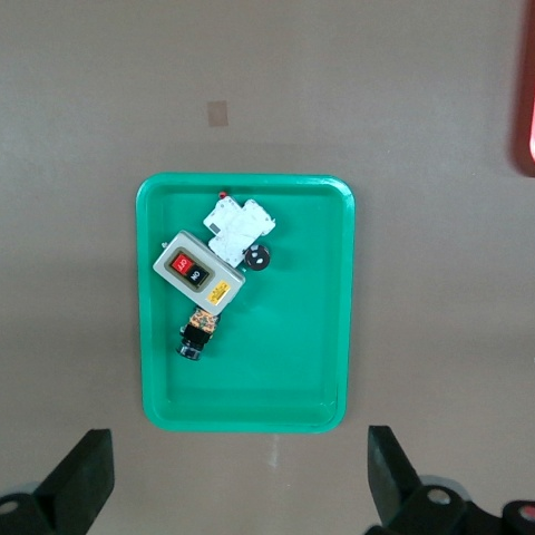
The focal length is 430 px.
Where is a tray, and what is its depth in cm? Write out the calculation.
Location: (270, 373)
Endpoints: (242, 430), (245, 174)
Apparent span = √((245 − 242)² + (430 − 174)²) = 256 px
Physical span ≈ 33.3 cm
Depth = focal length × physical span ÷ apparent span = 430 × 33.3 ÷ 256 = 55.9 cm
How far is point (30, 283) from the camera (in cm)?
56.3
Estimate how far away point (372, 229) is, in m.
0.549
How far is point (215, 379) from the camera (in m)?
0.583
